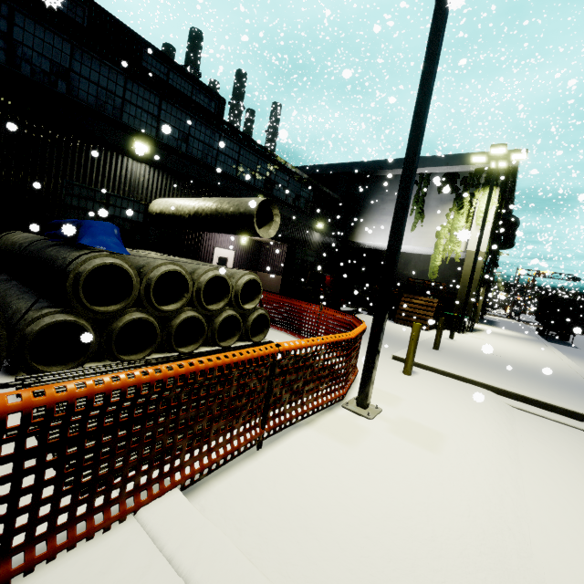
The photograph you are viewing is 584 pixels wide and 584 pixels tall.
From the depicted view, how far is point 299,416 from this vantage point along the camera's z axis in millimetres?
4293

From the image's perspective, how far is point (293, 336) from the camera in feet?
30.8

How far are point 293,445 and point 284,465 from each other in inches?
16.3

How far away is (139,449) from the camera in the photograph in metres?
2.13

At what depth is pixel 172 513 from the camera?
2160mm

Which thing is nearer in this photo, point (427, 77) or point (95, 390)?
point (95, 390)

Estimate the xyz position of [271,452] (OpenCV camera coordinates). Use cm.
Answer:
(-24, 184, 336)

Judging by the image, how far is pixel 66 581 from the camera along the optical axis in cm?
166

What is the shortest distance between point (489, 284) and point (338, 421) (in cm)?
3691

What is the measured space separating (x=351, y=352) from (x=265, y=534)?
3.26 m

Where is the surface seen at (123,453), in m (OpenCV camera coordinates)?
(-1.18, 1.13, 2.04)

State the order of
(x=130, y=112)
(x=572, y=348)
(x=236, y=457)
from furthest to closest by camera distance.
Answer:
(x=572, y=348)
(x=130, y=112)
(x=236, y=457)

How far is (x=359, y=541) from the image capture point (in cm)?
241

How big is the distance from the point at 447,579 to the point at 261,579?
1.46m

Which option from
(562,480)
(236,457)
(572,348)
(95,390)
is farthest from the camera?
(572,348)

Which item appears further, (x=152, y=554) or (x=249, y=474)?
(x=249, y=474)

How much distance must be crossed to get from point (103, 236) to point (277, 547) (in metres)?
5.21

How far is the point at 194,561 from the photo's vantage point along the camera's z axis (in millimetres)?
1853

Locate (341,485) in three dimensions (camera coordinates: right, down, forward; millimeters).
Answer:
(513, 2001, 3014)

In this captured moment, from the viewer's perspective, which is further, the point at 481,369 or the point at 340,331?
the point at 481,369

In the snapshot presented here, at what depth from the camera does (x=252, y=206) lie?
219 inches

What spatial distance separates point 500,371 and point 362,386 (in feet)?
21.4

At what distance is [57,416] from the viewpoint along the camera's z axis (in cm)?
164
